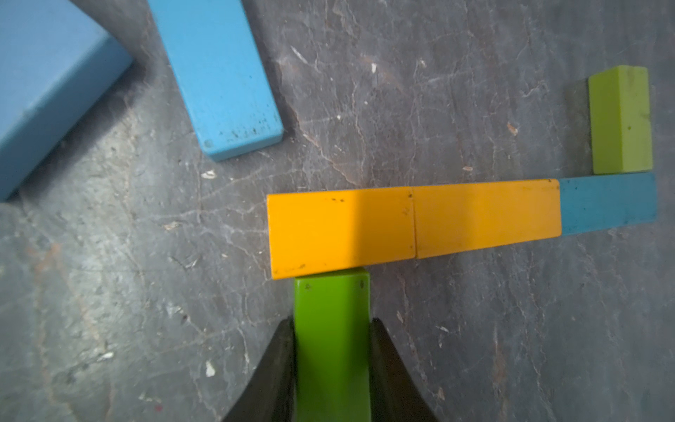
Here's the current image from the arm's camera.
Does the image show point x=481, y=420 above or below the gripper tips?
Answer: Below
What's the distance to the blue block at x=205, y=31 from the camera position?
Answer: ~8 centimeters
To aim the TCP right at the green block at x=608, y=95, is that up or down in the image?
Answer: Up
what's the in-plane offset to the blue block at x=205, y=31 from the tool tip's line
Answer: Left by 4 centimeters / up by 10 centimeters
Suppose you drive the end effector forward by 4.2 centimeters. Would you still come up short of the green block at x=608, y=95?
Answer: Yes
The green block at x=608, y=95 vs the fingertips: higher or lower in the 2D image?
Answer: Higher
